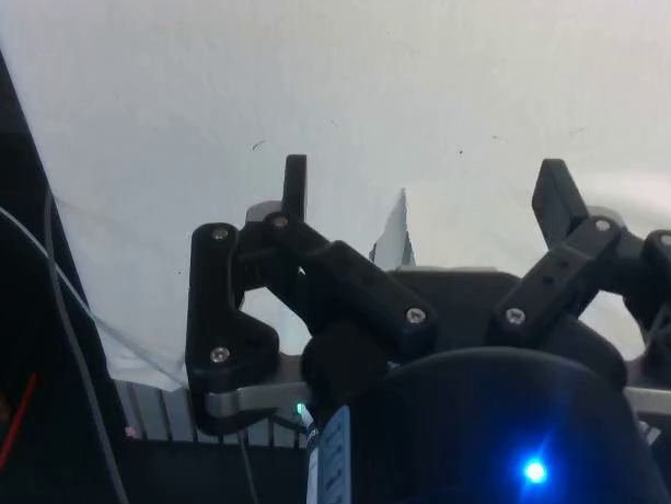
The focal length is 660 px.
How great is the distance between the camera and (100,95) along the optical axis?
0.62 metres

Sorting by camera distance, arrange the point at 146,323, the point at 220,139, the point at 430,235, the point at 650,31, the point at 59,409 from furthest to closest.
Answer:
1. the point at 59,409
2. the point at 146,323
3. the point at 430,235
4. the point at 220,139
5. the point at 650,31

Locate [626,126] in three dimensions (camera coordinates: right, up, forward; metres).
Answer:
(0.271, 0.117, 0.627)

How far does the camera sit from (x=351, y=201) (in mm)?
703

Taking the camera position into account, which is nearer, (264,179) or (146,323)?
(264,179)

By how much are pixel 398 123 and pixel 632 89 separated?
20.7 cm

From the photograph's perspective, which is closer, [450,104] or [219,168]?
[450,104]

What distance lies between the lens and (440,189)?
687 millimetres

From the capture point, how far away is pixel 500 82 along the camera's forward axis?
1.963 ft

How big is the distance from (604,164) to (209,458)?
791 mm

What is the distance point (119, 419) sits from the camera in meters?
1.07

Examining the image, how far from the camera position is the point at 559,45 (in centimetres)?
57.2

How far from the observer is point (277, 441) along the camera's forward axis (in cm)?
107.9

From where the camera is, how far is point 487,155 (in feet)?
2.15

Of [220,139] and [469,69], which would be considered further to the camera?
[220,139]

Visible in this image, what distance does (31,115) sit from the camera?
0.64 m

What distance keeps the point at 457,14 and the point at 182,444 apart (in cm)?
83.0

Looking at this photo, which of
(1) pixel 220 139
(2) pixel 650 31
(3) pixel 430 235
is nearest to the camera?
(2) pixel 650 31

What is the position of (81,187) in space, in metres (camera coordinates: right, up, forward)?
(-0.266, 0.067, 0.704)

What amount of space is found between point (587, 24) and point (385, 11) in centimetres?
16.7

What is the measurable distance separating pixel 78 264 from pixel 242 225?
21.3cm

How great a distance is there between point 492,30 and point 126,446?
88.8cm

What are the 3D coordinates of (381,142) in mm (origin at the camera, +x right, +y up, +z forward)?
(45, 106, 648)
